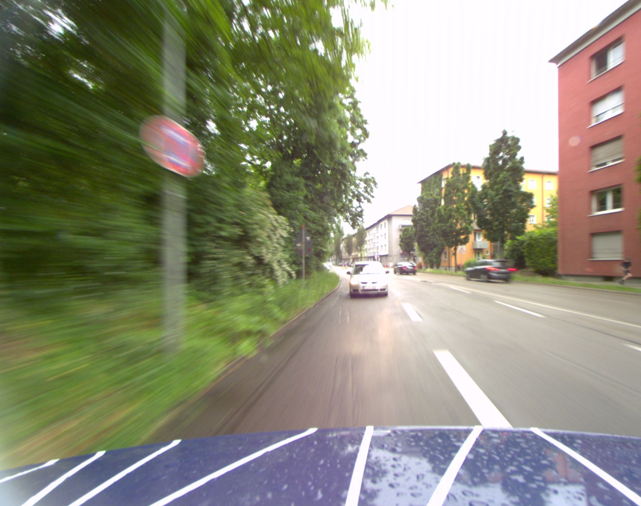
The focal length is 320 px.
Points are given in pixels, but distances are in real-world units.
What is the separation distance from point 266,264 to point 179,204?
15.0ft

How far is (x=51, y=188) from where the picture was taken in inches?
172

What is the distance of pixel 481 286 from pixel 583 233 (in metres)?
8.13

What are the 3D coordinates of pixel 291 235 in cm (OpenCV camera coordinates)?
(-130, -86, 1680)

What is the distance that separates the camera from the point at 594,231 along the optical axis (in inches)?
680

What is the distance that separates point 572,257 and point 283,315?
67.1 ft

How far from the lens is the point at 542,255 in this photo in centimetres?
2154

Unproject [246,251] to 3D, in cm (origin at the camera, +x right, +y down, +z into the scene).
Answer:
(-236, -4, 1134)

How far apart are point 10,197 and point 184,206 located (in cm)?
340

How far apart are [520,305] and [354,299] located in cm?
654

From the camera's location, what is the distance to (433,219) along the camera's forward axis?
140ft

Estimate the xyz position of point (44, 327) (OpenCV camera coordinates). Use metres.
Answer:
(-3.26, 0.92, 4.45)

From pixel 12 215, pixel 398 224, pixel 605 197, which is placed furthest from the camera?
pixel 398 224

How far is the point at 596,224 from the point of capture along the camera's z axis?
56.3ft

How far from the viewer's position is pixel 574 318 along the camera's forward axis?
728 cm

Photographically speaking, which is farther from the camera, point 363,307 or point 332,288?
point 332,288

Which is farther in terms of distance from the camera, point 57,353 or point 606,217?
point 606,217

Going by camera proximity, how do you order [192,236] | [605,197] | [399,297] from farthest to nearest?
[605,197]
[399,297]
[192,236]

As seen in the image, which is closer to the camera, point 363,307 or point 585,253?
point 363,307

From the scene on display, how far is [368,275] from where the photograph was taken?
53.4 feet

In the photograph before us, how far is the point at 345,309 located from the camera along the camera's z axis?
11.2 metres

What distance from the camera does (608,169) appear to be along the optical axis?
16472mm

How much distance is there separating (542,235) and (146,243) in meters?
24.9
